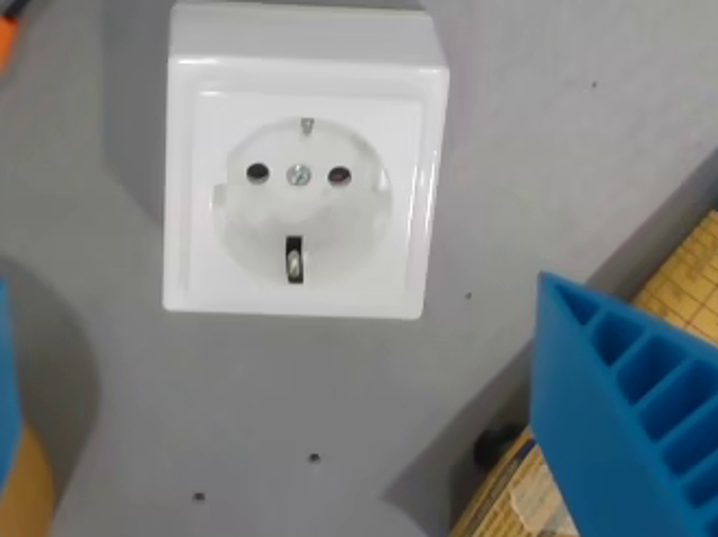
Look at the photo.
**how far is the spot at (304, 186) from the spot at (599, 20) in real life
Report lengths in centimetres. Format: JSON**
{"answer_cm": 8.6}

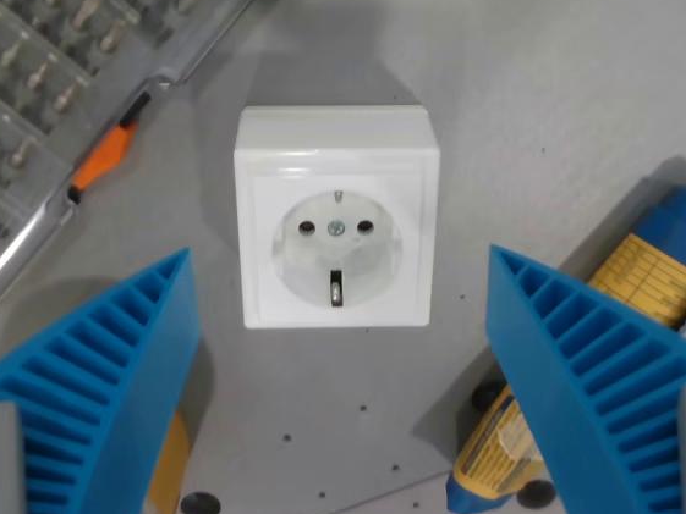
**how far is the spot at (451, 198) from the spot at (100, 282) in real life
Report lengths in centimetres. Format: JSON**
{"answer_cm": 13.7}

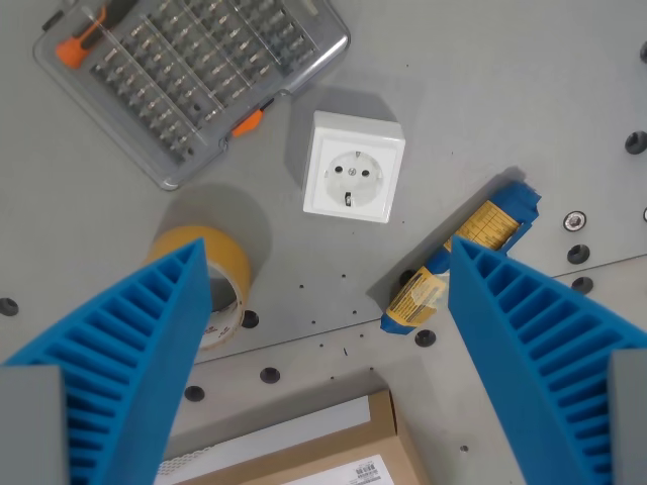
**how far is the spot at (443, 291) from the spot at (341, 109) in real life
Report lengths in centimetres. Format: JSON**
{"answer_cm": 16.0}

